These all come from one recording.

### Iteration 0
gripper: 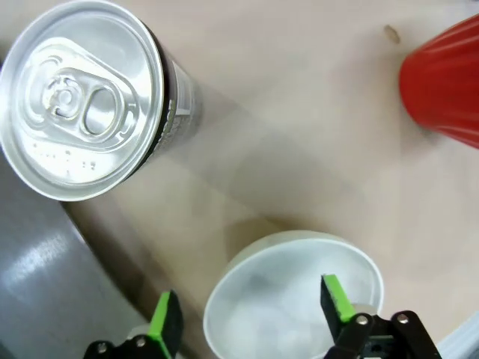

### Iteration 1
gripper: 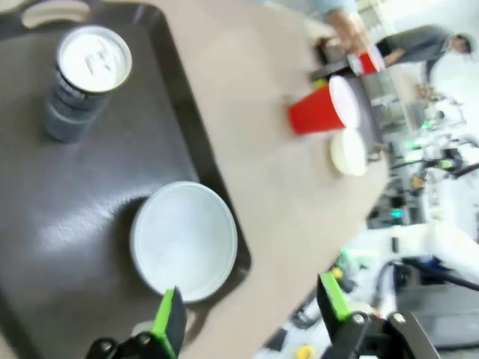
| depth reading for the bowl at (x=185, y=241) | 270 millimeters |
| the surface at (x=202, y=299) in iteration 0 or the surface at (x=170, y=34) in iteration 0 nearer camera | The surface at (x=170, y=34) in iteration 0 |
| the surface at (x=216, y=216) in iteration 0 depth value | 179 millimeters |
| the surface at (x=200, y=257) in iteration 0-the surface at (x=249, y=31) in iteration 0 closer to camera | The surface at (x=249, y=31) in iteration 0 |
